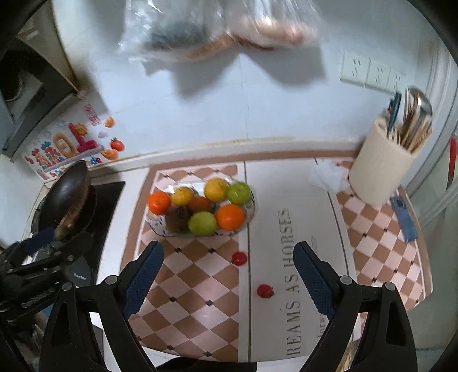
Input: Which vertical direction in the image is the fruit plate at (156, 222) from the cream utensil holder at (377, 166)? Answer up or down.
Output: Down
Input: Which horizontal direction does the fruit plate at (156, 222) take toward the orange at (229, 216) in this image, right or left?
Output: Right
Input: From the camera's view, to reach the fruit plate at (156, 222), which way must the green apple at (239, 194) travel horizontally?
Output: Left
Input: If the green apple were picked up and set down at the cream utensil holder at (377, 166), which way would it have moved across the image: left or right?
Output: Right
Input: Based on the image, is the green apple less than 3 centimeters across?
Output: No
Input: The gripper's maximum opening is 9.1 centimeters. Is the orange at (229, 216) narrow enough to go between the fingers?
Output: Yes
